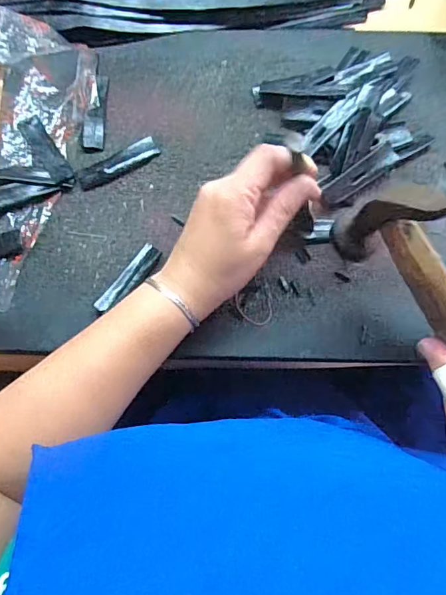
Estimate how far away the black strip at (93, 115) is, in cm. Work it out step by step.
Endpoints: (97, 76), (92, 152)
Real size ≈ 6.7 cm
Size in pixels = √((97 - 92)² + (152 - 76)²) = 76 px
Focal length ≈ 450 px
Depth = focal length · real size / size in pixels = 450 · 6.7 / 76 = 39.7 cm
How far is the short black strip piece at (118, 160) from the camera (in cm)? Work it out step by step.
Endpoints: (78, 185), (157, 145)
Real size ≈ 7.6 cm
Size in pixels = √((157 - 78)² + (185 - 145)²) = 89 px
Depth = focal length · real size / size in pixels = 450 · 7.6 / 89 = 38.4 cm
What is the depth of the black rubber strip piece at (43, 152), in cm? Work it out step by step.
Endpoints: (24, 120), (69, 187)
Real size ≈ 7.0 cm
Size in pixels = √((69 - 24)² + (187 - 120)²) = 81 px
Depth = focal length · real size / size in pixels = 450 · 7.0 / 81 = 38.9 cm
